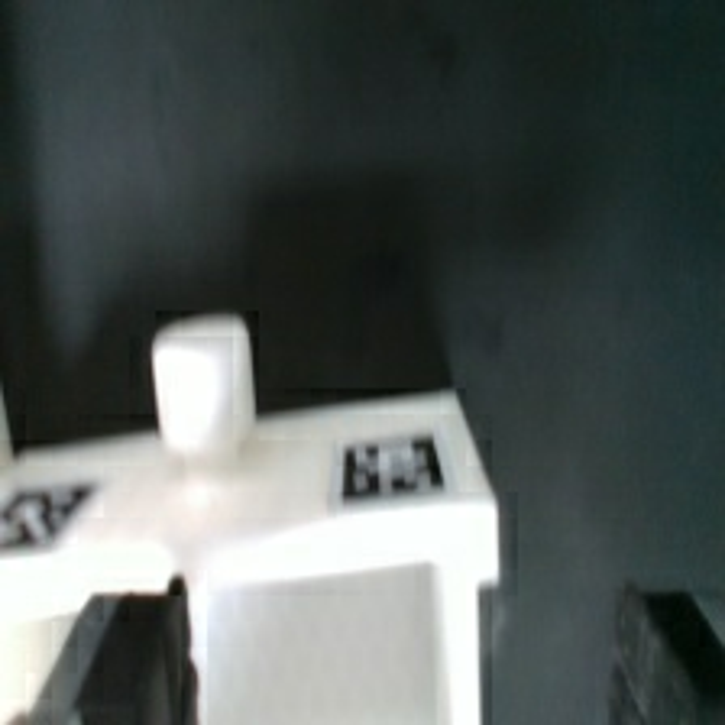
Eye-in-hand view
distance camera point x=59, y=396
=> ~13.2 cm
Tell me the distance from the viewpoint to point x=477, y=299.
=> ~12.8 cm
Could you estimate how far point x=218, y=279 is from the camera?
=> ~12.7 cm
